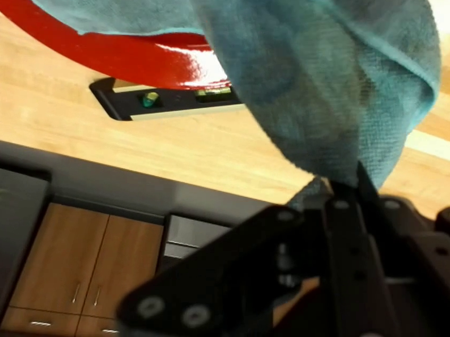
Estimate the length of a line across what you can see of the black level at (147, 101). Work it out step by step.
Physical span ≈ 12.0 cm
Opposite edges: (96, 97), (234, 108)
Span in the image = √((234 − 96)² + (108 − 97)²) = 138 px
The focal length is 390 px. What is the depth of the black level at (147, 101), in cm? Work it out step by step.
Depth = focal length × physical span ÷ span in the image = 390 × 12.0 ÷ 138 = 33.9 cm
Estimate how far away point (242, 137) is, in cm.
41.0
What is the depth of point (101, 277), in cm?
228.1
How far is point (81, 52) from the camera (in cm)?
28.9
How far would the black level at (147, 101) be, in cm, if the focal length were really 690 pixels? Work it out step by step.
Depth = focal length × physical span ÷ span in the image = 690 × 12.0 ÷ 138 = 60.0 cm
